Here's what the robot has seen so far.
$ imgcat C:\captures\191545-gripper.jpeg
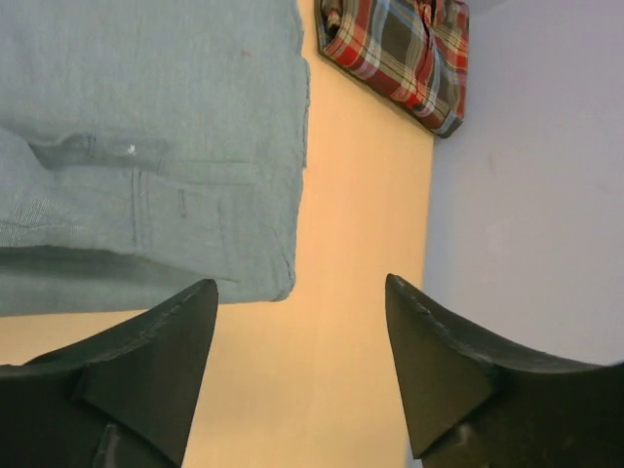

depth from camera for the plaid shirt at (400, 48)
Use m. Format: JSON {"value_m": 0.434}
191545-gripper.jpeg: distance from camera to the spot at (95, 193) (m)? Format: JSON {"value_m": 0.227}
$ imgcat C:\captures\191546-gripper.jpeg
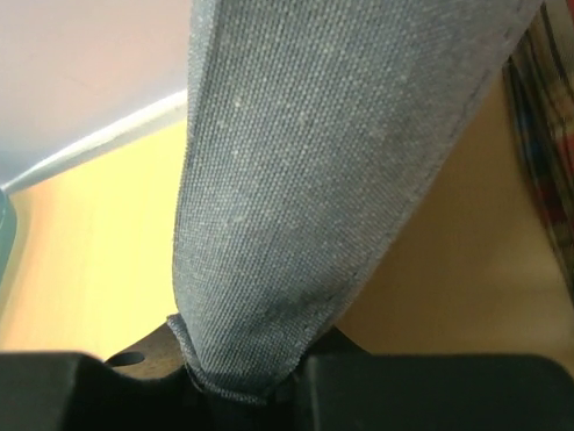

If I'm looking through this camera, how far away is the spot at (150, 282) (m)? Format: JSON {"value_m": 0.383}
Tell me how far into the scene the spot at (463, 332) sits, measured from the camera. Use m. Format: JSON {"value_m": 0.199}
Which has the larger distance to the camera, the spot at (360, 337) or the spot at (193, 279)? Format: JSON {"value": "spot at (360, 337)"}
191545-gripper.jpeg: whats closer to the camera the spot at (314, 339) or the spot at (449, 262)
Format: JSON {"value": "spot at (314, 339)"}
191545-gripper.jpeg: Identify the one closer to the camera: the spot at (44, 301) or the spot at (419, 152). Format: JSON {"value": "spot at (44, 301)"}
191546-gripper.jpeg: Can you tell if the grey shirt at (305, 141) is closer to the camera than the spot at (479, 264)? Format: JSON {"value": true}
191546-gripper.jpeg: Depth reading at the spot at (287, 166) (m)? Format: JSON {"value_m": 0.062}
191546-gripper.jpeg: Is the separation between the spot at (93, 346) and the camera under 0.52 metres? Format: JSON {"value": true}
